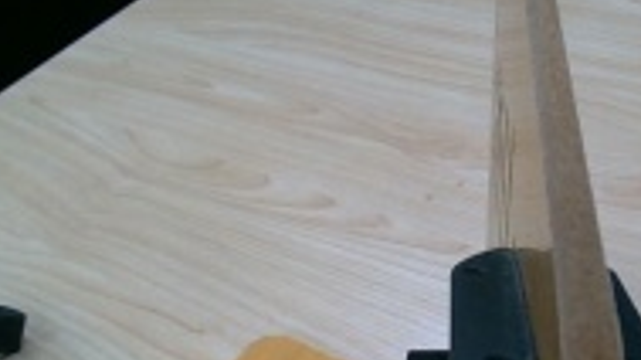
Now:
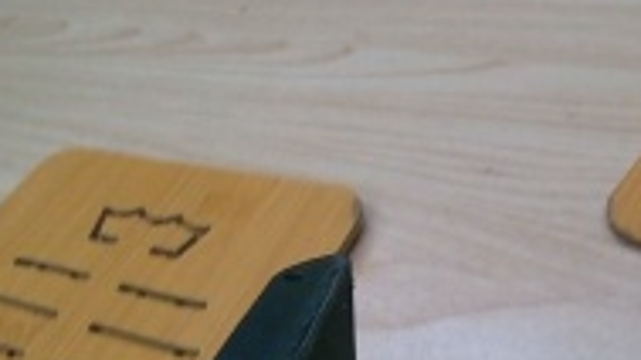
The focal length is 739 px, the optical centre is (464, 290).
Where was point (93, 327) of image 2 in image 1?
out of view
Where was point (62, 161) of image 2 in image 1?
[273, 348]
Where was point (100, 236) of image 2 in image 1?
out of view
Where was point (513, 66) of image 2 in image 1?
out of view
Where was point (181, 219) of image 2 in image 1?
out of view
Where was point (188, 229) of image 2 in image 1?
out of view
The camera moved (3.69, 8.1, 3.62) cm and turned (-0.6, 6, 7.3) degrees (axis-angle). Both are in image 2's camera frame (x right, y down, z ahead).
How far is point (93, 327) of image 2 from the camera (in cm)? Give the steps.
Same point in image 1: out of view, so can't triangulate
Depth by eye ≈ 21.2 cm
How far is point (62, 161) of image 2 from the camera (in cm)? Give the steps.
Same point in image 1: (273, 348)
Lens distortion: small
Corrected for the turn = (273, 348) rotated by (0.6, -6, -7.3) degrees = (197, 372)
Shift in y = 372 − 161 = 211 px
Pixels from centre = 372 − 290 = 82 px
Depth = (focal length × move down − pixels from centre × move ahead) ÷ shift = (739 × 8.1 − 82 × 3.62) ÷ 211 = (5985.9 − 296.84) ÷ 211 = 5689.06 ÷ 211 = 27.0 cm
